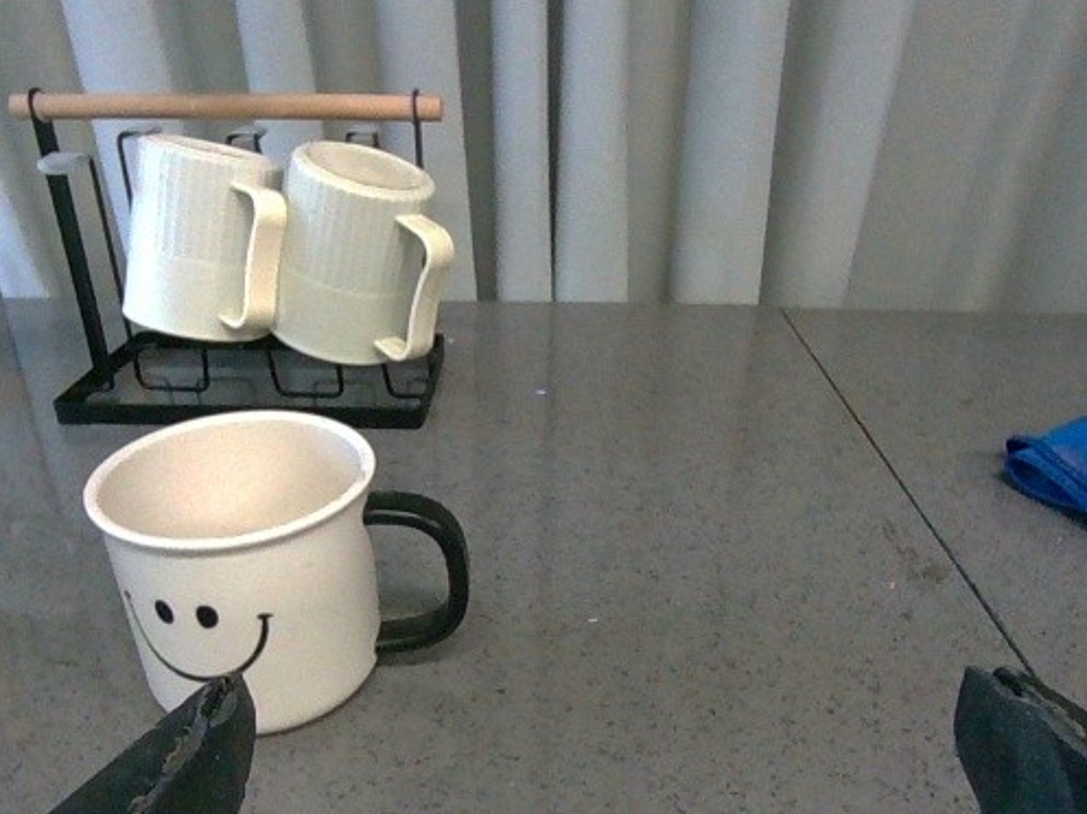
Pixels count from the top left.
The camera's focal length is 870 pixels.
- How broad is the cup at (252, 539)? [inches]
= 4.3
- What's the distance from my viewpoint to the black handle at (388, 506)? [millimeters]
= 302
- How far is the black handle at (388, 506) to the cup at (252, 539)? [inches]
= 2.1
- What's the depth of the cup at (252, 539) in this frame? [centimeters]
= 26.2
